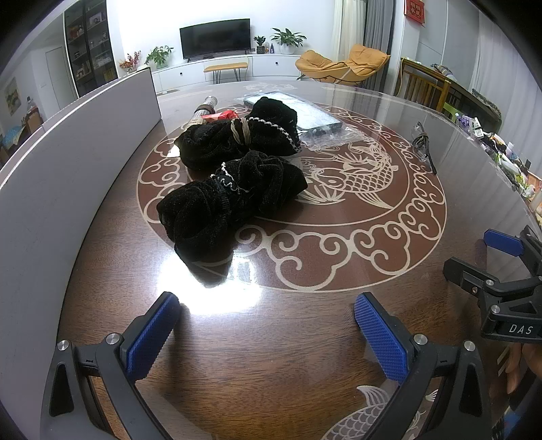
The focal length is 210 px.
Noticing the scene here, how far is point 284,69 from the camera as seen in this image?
2360 millimetres

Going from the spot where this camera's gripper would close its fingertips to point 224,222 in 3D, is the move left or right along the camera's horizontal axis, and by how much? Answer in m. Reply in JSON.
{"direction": "left", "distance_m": 0.028}

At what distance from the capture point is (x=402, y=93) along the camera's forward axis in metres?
1.663

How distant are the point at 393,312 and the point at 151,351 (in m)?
0.151

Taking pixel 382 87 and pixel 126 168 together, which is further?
pixel 382 87

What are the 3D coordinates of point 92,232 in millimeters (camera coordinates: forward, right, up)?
(163, -183, 1)

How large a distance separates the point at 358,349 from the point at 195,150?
0.210 metres

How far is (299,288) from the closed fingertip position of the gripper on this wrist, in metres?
0.023

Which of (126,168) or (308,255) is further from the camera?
(126,168)

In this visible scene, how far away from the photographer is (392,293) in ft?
0.423

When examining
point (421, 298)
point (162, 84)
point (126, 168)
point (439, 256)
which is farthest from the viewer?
point (162, 84)

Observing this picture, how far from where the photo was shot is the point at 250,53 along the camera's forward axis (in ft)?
7.272

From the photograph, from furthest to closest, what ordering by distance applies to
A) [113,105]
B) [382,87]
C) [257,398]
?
[382,87] → [113,105] → [257,398]

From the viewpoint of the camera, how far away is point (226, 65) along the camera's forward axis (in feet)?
7.012

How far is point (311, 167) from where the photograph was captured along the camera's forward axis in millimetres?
213

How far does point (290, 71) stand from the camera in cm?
238.1

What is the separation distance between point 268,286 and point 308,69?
7.358 ft

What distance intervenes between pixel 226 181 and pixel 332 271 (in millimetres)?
97

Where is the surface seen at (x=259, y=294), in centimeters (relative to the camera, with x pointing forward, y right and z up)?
(13.3, -0.4, -4.0)

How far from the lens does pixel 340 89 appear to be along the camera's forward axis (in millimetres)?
440

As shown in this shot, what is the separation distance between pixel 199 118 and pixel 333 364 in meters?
0.318

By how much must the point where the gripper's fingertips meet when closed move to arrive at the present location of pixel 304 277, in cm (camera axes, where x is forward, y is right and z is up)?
(0.9, 2.7, 0.4)

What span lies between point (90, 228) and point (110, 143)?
105mm

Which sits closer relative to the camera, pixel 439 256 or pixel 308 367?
pixel 308 367

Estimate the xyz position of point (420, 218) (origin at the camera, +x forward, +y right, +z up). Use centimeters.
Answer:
(17.2, 15.9, 1.5)

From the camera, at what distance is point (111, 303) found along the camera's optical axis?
12.3 centimetres

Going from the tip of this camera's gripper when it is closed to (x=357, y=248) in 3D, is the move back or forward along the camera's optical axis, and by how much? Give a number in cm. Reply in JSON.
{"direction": "forward", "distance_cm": 2.2}
